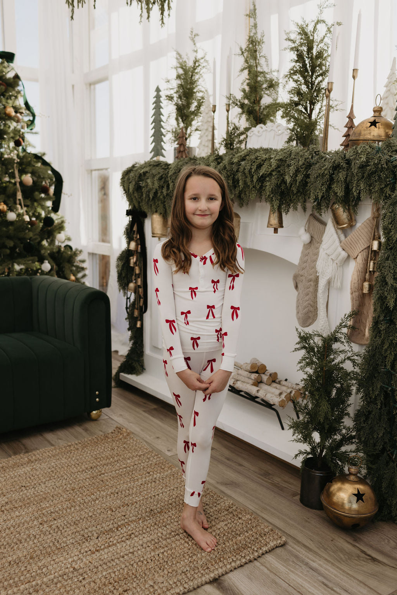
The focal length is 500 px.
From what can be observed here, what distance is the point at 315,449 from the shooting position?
6.78 feet

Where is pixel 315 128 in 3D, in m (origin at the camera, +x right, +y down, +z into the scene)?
(0.53, -0.77, 2.28)

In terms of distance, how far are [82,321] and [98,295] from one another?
17cm

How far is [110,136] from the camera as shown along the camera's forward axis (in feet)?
13.7

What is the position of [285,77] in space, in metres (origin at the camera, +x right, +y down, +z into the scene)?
(0.43, -1.09, 2.49)

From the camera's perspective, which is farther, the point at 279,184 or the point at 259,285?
the point at 259,285

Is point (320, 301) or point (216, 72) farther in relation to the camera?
point (216, 72)

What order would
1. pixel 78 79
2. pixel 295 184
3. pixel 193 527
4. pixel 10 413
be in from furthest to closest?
pixel 78 79 → pixel 10 413 → pixel 295 184 → pixel 193 527

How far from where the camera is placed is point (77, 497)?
2.07 meters

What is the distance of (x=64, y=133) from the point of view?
181 inches

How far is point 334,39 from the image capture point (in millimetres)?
1996

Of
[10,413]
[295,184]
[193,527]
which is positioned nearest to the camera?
[193,527]

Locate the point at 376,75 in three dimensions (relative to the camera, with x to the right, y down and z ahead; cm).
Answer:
(82, -102, 230)

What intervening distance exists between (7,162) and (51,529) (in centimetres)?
256

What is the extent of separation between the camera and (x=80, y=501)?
2.04 m

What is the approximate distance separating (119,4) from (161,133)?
160cm

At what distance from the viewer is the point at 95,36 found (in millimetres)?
4500

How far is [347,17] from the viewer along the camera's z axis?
2.38 m

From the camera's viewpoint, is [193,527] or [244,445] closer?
[193,527]

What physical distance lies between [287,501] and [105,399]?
4.02 feet

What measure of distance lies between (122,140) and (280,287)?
2088 mm

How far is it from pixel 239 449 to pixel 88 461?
0.75 meters

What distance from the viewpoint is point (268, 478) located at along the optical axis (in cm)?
227
